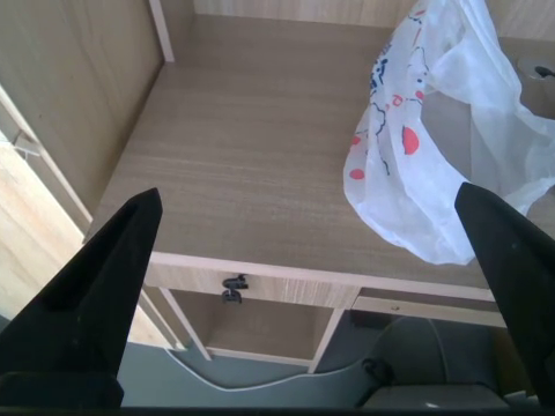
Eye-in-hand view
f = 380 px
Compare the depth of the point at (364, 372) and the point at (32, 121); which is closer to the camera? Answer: the point at (32, 121)
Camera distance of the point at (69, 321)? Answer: 75 mm
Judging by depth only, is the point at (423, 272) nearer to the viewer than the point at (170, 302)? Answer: yep
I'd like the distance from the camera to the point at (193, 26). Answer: 626 mm
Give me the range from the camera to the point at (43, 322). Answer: 74 mm
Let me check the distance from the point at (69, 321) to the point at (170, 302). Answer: 570 mm
